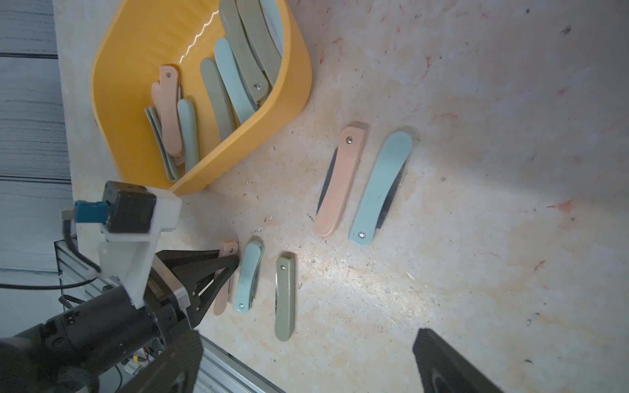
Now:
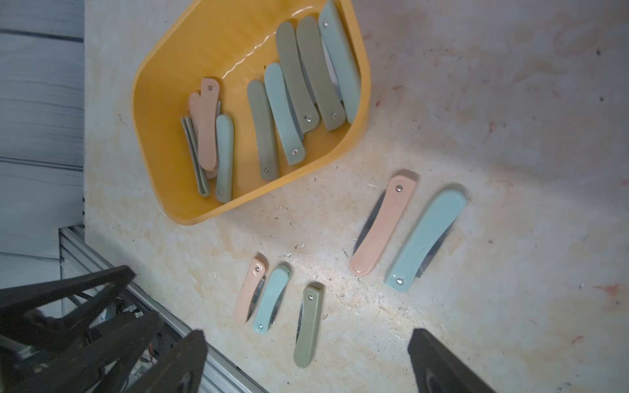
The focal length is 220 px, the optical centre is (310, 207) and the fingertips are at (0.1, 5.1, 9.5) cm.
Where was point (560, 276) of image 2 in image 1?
[514, 202]
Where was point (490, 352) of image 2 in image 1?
[458, 294]
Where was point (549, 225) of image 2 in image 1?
[496, 151]
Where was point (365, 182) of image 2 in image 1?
[320, 142]
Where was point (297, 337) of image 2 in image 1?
[276, 311]
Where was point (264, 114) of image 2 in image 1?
[218, 90]
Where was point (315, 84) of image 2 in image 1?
[260, 51]
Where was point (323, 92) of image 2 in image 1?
[268, 58]
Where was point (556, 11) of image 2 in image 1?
out of view
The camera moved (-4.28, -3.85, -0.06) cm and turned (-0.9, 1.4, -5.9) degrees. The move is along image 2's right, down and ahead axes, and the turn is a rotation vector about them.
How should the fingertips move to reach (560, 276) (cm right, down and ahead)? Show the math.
Same point in image 1: (514, 202)
Lens distortion: small, but non-square pixels can throw off triangulation
Depth by eye ≈ 16.3 cm
Right of the camera ≈ 18.6 cm
Down from the camera ≈ 4.7 cm
Offset = (right, down, depth) - fingertips = (18.6, 4.7, 16.3) - (0.1, 5.1, 9.5) = (18.5, -0.4, 6.8) cm
Between the fingers? no
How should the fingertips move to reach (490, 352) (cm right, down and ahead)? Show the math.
Same point in image 1: (458, 294)
Lens distortion: small
Without the rotation = (458, 294) rotated by (0.9, -1.4, 5.9) degrees = (440, 303)
Shift in x = 440 - 490 = -50 px
Pixels from centre = 440 - 310 = 130 px
Depth = (focal length · move right - pixels from centre · move ahead) / shift = (220 · (-4.28) - 130 · (-0.06)) / (-50) = (-941.6 - (-7.8)) / (-50) = -933.8 / (-50) = 18.7 cm
Right of the camera ≈ 15.4 cm
Down from the camera ≈ 11.5 cm
Offset = (right, down, depth) - fingertips = (15.4, 11.5, 18.7) - (0.1, 5.1, 9.5) = (15.3, 6.4, 9.2) cm
Between the fingers? no
